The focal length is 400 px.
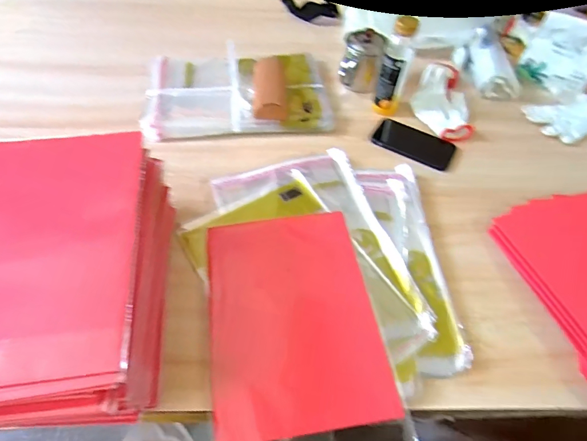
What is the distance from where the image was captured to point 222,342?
0.512m

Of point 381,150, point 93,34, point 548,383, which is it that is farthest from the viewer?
point 93,34

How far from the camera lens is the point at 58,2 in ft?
2.970

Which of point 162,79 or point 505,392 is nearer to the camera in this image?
point 505,392

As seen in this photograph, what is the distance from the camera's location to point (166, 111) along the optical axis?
76.6 centimetres

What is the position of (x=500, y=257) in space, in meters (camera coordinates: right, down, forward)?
(0.307, 0.055, 0.589)

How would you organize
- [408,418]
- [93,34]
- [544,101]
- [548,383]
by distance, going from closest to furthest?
1. [408,418]
2. [548,383]
3. [544,101]
4. [93,34]

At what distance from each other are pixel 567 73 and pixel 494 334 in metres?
0.598

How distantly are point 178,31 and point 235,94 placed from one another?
1.196ft

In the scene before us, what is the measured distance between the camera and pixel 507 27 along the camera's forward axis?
0.933 m

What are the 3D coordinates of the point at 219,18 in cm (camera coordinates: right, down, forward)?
(-18.7, -50.9, 100.2)

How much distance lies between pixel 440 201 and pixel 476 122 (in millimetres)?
257

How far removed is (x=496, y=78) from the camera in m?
0.784

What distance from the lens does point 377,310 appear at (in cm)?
52.0

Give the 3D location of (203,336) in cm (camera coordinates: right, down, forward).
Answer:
(-11.2, 14.4, 49.5)

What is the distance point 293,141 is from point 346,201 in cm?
17.0

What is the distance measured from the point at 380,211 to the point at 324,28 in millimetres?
568

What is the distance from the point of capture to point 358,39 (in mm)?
798

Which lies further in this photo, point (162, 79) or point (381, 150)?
point (162, 79)

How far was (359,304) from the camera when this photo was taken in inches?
21.14

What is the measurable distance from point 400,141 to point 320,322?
0.425 m

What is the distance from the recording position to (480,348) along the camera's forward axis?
504mm

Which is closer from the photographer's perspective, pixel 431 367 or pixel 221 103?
pixel 431 367
